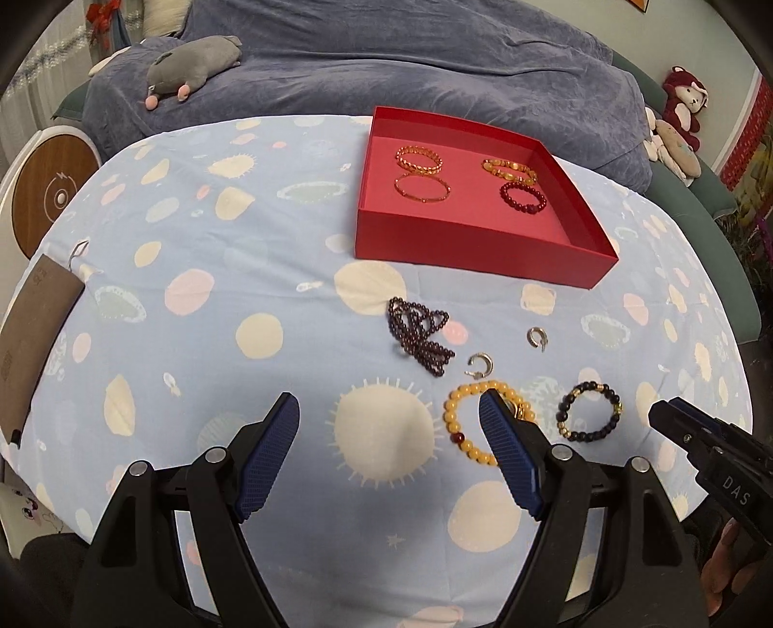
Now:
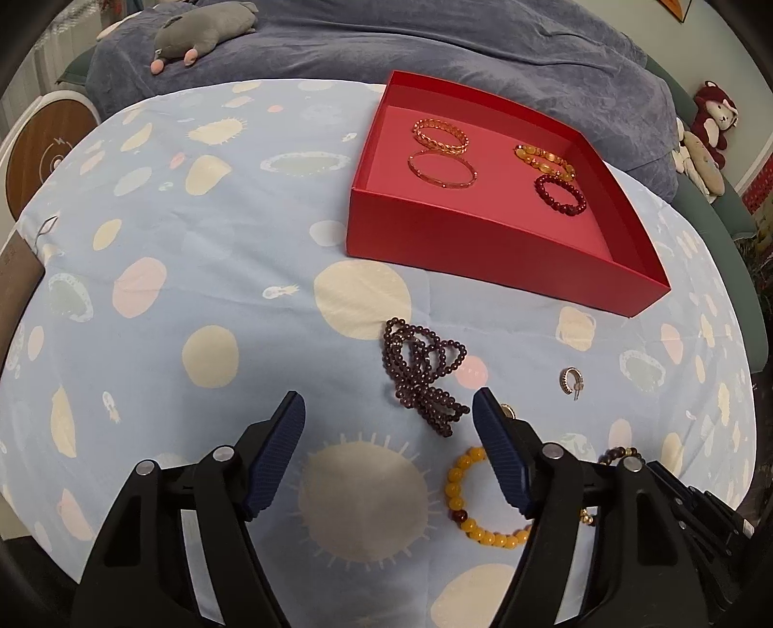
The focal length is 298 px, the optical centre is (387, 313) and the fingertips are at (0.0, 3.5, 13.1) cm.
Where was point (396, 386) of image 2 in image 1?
[400, 344]
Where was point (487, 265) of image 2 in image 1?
[463, 257]
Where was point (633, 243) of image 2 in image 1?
[587, 229]
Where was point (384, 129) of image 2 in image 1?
[372, 158]
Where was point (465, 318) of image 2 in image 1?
[446, 296]
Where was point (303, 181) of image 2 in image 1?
[314, 206]
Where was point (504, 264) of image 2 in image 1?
[476, 255]
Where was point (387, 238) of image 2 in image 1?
[384, 243]
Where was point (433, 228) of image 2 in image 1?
[416, 232]
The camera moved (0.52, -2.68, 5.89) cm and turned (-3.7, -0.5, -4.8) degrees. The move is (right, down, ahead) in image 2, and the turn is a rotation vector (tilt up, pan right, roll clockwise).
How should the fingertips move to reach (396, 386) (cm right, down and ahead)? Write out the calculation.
Match in image 1: (400, 344)
Lens distortion: small
Corrected for the turn = (400, 344) rotated by (3.7, 0.5, 4.8) degrees = (401, 326)
Disparity in y = 326 - 386 = -60 px
Pixels from centre = 326 - 313 = 13 px
Depth = (focal length * move down - pixels from centre * move ahead) / disparity = (298 * (-2.68) - 13 * 5.89) / (-60) = (-798.64 - 76.57) / (-60) = -875.21 / (-60) = 14.6 cm
Right of the camera = (x - centre x) * depth / focal length = (396 - 387) * 14.6 / 298 = 0.4 cm
Down from the camera = (y - centre y) * depth / focal length = (386 - 313) * 14.6 / 298 = 3.6 cm
Offset = (right, down, depth) - fingertips = (0.4, 3.6, 14.6) - (0.0, 3.5, 13.1) = (0.4, 0.1, 1.5) cm
Is that point where the fingertips would close? maybe
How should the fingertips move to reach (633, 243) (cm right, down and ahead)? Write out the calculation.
Match in image 1: (587, 229)
Lens distortion: too large to triangulate
Depth by eye: about 19.4 cm
Right of the camera: about 22.2 cm
Down from the camera: about -6.4 cm
Offset = (right, down, depth) - fingertips = (22.2, -6.4, 19.4) - (0.0, 3.5, 13.1) = (22.2, -9.9, 6.3) cm
Is that point where the fingertips would close? no
